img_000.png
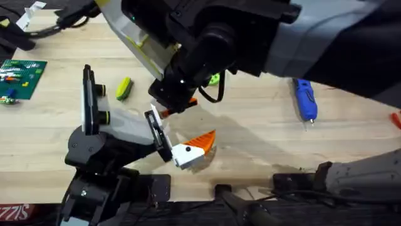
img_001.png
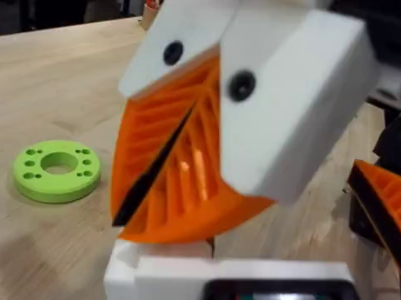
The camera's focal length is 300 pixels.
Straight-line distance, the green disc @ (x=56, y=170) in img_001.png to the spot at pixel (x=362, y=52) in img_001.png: thirty-five centimetres.
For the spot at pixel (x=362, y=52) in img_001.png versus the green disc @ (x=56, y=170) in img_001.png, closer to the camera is the spot at pixel (x=362, y=52) in img_001.png.
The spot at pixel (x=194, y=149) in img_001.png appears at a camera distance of thirteen centimetres.
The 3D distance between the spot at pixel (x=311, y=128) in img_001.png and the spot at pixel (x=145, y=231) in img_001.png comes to eight centimetres.
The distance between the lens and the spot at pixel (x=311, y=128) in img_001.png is ten centimetres.
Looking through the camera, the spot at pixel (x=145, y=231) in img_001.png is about thirteen centimetres away.
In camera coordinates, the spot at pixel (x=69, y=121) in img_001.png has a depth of forty-four centimetres.
